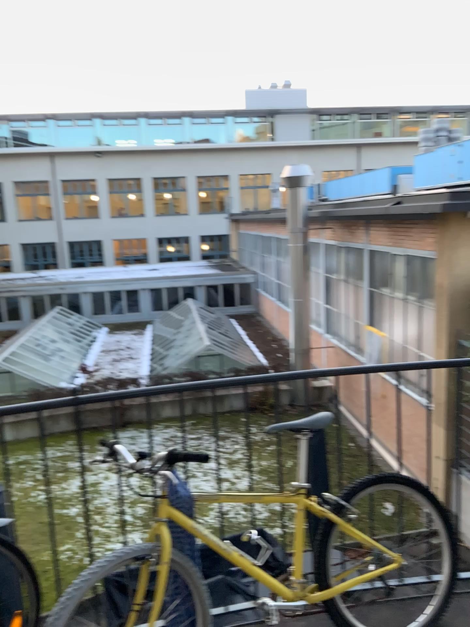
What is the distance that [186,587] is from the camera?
1894 mm

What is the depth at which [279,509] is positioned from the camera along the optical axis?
198cm

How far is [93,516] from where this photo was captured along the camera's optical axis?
1.97 m

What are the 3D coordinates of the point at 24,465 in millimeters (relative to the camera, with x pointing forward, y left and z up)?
(1877, 751, -569)

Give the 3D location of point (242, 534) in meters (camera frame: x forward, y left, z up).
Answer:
(1.90, -0.03, -0.82)

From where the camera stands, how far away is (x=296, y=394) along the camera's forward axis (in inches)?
82.9

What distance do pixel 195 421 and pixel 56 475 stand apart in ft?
1.76

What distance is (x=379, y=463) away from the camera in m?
2.15

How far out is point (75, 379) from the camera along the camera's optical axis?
194 centimetres

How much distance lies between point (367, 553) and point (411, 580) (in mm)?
325

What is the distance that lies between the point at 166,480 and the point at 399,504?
100 centimetres

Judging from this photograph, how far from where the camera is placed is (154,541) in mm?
1763

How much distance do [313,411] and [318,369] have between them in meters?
0.17

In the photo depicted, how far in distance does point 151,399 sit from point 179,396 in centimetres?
10

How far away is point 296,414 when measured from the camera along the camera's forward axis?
82.7 inches

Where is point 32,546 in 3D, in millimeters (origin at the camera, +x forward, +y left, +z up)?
(1896, 732, -867)

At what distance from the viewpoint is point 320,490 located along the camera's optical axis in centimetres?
204
